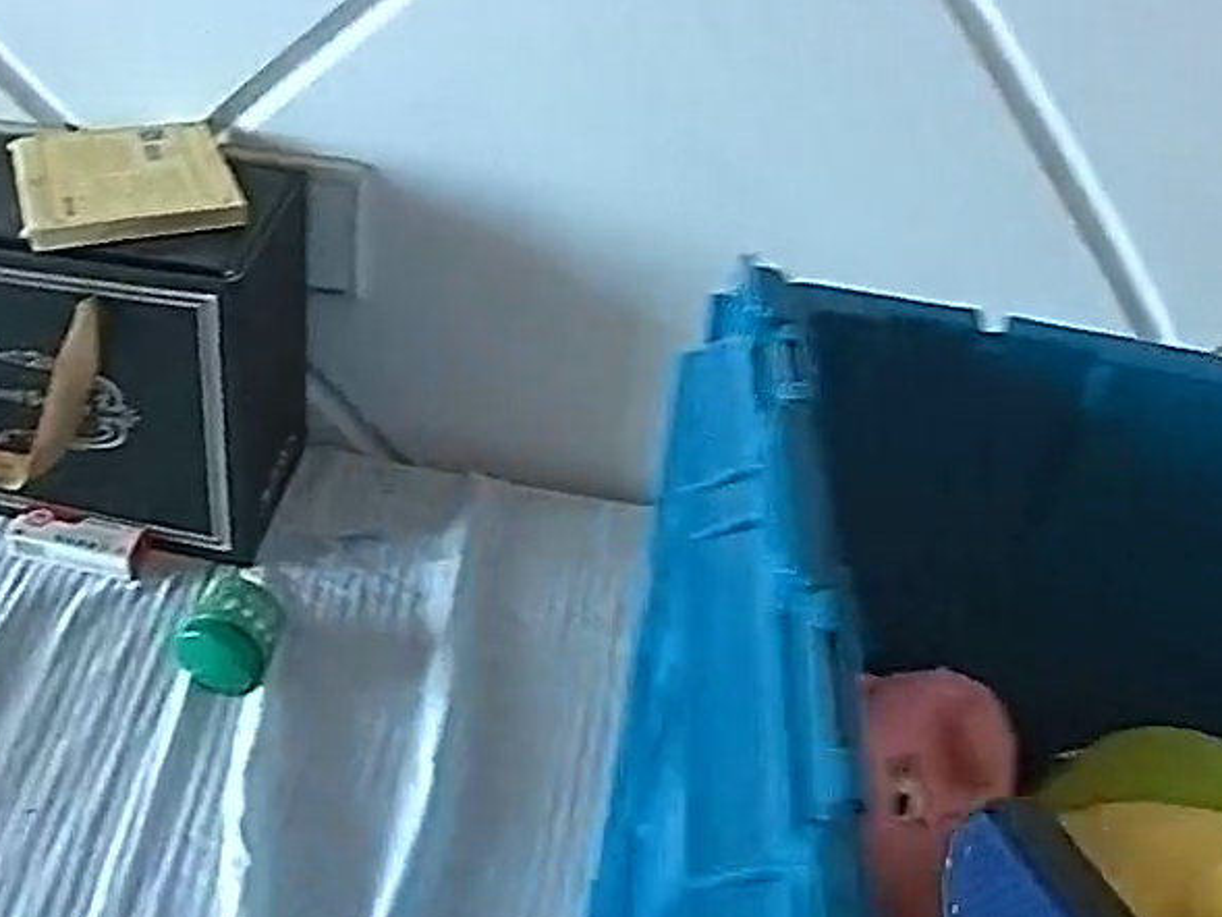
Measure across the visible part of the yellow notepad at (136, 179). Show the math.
Actual size ≈ 10.6 cm
Endpoints: (17, 195), (229, 168)
Size in the image = √((229 − 17)² + (195 − 168)²) = 214 px
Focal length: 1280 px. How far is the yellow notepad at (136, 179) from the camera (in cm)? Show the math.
Distance = focal length × actual size ÷ size in the image = 1280 × 10.6 ÷ 214 = 63.4 cm
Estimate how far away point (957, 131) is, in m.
0.58
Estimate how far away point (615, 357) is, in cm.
70.2
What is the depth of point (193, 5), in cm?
62.3
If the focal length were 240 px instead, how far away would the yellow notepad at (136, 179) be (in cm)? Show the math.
Distance = focal length × actual size ÷ size in the image = 240 × 10.6 ÷ 214 = 11.9 cm
